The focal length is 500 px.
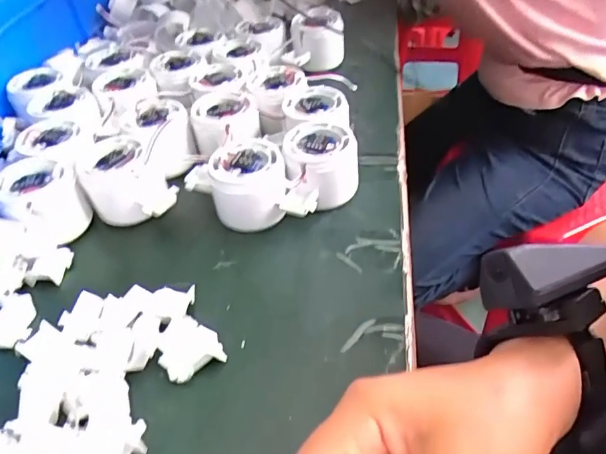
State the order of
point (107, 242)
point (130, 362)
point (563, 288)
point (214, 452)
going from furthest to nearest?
point (107, 242) > point (130, 362) > point (214, 452) > point (563, 288)

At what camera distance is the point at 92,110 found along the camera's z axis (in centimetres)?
48.0

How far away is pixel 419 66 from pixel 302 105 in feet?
6.005

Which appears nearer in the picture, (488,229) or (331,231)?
(331,231)

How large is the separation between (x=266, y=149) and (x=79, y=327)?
181 mm

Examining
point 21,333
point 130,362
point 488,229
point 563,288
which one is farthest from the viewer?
point 488,229

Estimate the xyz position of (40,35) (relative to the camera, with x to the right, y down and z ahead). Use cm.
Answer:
(-27.3, -20.0, 53.7)

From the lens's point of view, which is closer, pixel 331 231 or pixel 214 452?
pixel 214 452

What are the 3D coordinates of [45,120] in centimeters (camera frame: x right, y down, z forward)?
(-22.5, -9.3, 45.1)

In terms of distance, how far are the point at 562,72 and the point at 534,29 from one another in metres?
0.085

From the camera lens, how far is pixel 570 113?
0.695 m

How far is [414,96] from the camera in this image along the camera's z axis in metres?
1.514

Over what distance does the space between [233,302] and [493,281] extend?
179 millimetres

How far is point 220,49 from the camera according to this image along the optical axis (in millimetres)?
558

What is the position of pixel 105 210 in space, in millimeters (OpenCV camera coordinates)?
(-154, -13, 399)

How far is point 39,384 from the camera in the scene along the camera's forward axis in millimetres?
304

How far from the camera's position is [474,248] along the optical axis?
2.441ft

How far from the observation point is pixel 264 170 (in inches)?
14.55

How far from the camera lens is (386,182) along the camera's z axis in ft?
1.397

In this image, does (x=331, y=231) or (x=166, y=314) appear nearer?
(x=166, y=314)

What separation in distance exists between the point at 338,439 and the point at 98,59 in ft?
1.622

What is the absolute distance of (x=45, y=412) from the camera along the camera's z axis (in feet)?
0.953

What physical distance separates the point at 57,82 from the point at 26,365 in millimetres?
304
